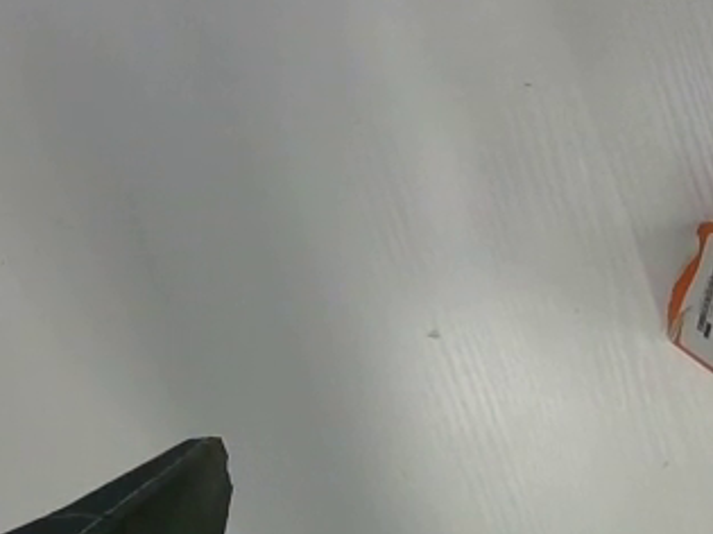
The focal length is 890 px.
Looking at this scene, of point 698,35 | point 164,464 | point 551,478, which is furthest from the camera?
point 551,478

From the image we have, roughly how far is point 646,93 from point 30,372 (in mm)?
274

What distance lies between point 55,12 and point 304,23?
0.092 m

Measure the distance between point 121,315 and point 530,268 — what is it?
168 millimetres

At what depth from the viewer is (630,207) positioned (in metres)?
0.359

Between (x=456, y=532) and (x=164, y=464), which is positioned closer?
(x=164, y=464)

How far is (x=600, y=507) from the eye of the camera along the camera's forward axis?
375mm

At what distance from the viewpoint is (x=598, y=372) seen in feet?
1.207

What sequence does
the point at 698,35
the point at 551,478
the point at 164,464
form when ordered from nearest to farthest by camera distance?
the point at 164,464 → the point at 698,35 → the point at 551,478

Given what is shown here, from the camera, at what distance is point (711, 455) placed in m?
0.371

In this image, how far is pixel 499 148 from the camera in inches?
14.10

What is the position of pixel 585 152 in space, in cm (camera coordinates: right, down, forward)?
(9.3, -4.6, 35.7)

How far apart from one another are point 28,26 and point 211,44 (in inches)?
2.66

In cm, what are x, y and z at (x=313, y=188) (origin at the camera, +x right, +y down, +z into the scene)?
(-1.6, -3.0, 36.2)

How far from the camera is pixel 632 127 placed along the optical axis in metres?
0.355

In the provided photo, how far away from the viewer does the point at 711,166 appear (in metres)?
0.356

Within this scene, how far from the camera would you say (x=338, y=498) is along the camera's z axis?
378 millimetres

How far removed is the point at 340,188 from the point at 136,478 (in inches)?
9.61

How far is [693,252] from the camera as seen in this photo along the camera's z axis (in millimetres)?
360

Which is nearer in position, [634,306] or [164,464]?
[164,464]

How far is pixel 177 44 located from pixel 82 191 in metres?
0.068

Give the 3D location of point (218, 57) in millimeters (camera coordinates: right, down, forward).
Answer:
(-52, -79, 357)
